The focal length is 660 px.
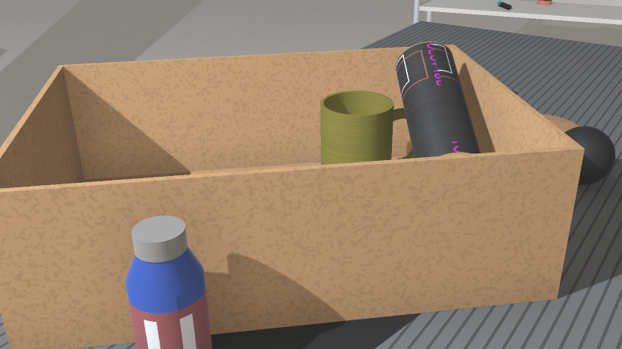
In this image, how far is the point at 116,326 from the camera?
0.438 meters

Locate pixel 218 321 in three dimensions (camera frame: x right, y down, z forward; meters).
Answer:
(-0.063, 0.100, 0.447)

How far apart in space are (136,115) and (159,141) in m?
0.034

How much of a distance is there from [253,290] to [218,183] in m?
0.083

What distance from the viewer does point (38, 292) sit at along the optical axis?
0.418 meters

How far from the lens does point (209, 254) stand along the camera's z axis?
42.3 cm

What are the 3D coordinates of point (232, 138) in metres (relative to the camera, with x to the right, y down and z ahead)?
(-0.079, -0.036, 0.665)

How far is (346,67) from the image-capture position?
64.8cm

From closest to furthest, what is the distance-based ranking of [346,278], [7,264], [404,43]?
[7,264] < [346,278] < [404,43]

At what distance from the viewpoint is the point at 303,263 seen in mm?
436

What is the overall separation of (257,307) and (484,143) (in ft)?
0.859

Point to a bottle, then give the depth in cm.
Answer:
(168,297), 37.0 cm

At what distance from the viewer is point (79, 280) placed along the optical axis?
419mm

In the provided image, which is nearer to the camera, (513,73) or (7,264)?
(7,264)

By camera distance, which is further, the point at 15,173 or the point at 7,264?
the point at 15,173

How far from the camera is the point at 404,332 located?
450mm

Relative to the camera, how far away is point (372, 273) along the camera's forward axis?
1.468ft

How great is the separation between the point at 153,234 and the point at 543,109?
23.76 inches

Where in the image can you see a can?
[434, 102]
